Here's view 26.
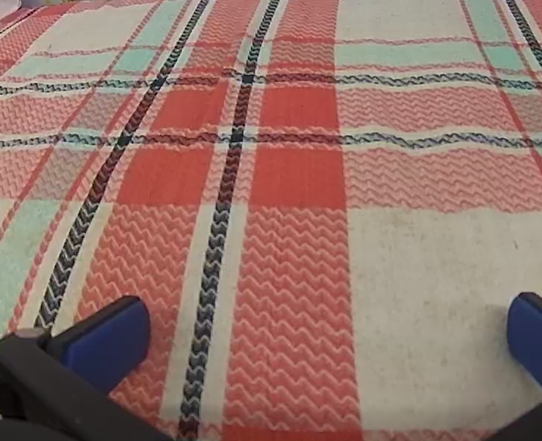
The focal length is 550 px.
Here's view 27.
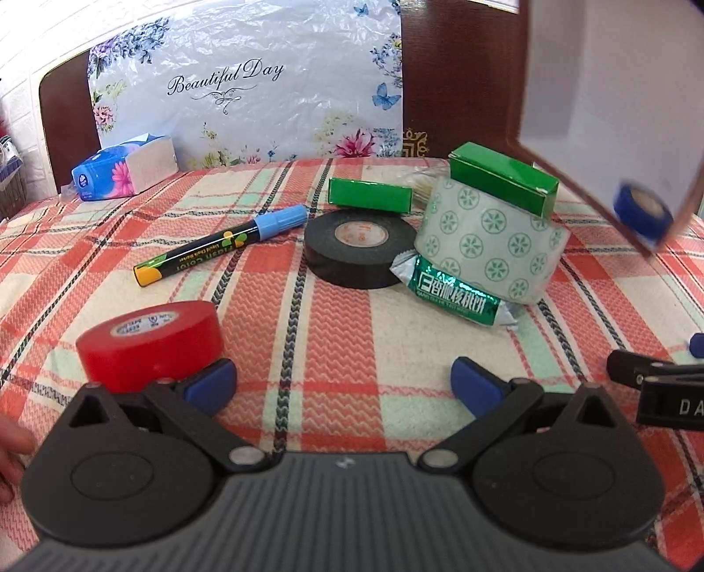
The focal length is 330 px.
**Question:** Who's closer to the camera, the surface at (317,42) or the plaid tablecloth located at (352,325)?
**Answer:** the plaid tablecloth located at (352,325)

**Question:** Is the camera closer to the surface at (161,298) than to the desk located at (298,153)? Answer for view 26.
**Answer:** yes

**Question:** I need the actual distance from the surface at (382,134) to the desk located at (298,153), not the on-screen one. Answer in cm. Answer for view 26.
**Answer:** 3.6 cm

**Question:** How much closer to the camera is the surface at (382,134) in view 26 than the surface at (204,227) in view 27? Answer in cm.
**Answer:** 5.0 cm

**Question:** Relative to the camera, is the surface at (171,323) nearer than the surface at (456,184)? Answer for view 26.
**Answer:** yes

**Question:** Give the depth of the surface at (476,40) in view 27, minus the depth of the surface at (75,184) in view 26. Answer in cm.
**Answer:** 11.8 cm

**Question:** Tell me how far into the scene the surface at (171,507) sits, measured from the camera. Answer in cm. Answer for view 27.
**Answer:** 4.1 cm

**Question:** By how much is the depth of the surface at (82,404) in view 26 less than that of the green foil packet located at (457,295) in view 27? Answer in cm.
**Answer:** 9.2 cm

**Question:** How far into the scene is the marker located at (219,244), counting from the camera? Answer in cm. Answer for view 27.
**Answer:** 22.2 cm

